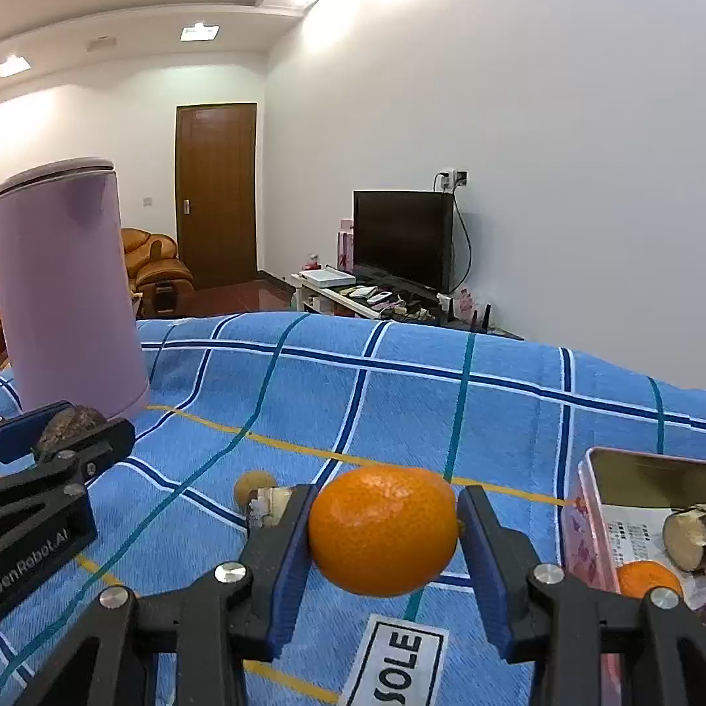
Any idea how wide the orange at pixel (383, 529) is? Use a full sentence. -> A gripper closing on the orange at pixel (383, 529) needs an opening of about 39 mm.
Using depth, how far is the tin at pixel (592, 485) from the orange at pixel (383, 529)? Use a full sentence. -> As the crow flies, the tin at pixel (592, 485) to the orange at pixel (383, 529) is 144 mm.
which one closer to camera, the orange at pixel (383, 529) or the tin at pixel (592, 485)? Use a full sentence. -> Looking at the orange at pixel (383, 529) and the tin at pixel (592, 485), the camera sits closer to the orange.
